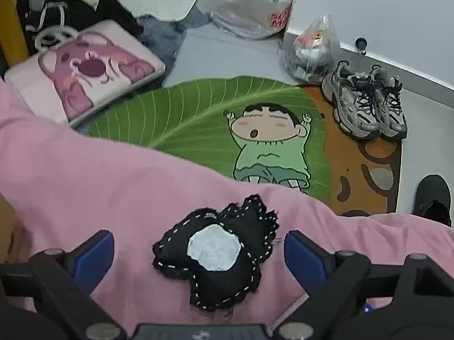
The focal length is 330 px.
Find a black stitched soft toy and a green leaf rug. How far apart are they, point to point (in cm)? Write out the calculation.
Black stitched soft toy: pixel (214, 253), depth ≈ 16.7 cm
Green leaf rug: pixel (204, 118), depth ≈ 88.0 cm
Gap in the image plane ≈ 15.3 cm
Depth gap = 88.0 − 16.7 = 71.3 cm
Straight-line distance = √(gap in the image plane² + depth gap²) = √(15.3² + 71.3²) = 72.9 cm
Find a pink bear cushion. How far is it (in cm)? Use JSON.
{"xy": [85, 70], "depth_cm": 82.2}
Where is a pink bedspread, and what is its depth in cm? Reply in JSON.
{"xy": [80, 180], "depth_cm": 20.8}
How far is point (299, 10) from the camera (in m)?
0.988
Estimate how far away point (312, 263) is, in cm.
10.9
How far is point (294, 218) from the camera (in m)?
0.200
